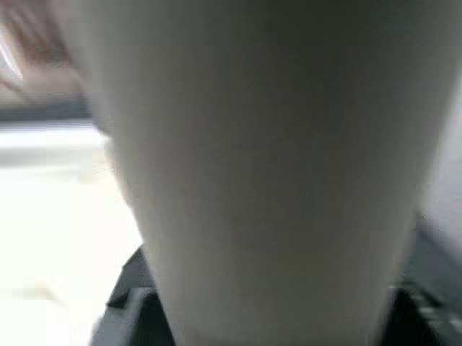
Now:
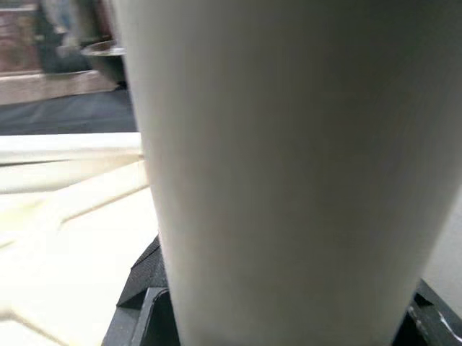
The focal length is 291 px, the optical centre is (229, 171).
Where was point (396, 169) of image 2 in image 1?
out of view
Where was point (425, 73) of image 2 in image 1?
out of view
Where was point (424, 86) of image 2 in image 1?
out of view
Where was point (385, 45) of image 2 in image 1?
out of view
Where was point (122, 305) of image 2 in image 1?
on the gripper
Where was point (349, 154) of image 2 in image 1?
out of view
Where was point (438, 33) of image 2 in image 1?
out of view
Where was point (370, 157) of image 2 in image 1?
out of view
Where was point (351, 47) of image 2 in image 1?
out of view
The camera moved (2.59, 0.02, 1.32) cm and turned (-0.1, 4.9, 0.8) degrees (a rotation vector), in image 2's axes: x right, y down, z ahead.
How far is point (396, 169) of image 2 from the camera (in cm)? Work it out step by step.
Same point in image 1: out of view, so can't triangulate
Depth ≈ 4.2 cm
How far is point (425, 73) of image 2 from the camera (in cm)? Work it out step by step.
Same point in image 1: out of view, so can't triangulate
Depth ≈ 3.7 cm
